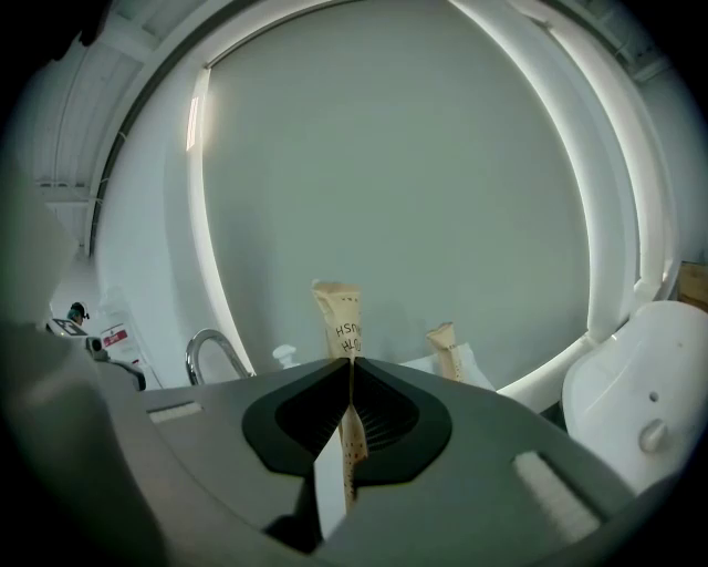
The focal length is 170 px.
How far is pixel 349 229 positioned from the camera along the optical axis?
1.486ft

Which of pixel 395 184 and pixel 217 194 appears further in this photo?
pixel 217 194

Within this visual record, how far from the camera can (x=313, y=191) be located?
0.448 meters

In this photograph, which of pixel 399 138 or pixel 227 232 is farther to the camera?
pixel 227 232

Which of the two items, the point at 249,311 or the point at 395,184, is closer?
the point at 395,184

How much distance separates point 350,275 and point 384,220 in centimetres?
17.8

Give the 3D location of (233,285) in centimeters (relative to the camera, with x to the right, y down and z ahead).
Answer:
(-43.5, 2.8, 52.9)

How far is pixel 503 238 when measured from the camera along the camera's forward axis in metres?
0.400

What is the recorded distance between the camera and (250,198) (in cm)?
47.5

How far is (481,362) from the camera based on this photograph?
1.483ft

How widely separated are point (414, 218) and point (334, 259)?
0.249m

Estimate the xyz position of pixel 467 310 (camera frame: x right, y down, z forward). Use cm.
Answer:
(34.3, 10.1, 44.4)

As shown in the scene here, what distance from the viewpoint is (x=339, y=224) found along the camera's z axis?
45.4 cm

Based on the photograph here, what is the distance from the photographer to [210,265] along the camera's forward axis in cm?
51.9

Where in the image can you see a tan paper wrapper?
(341,333)

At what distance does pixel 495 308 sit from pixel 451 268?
20.8 centimetres

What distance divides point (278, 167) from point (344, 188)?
23.7 centimetres

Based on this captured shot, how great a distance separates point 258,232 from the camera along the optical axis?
0.488 metres
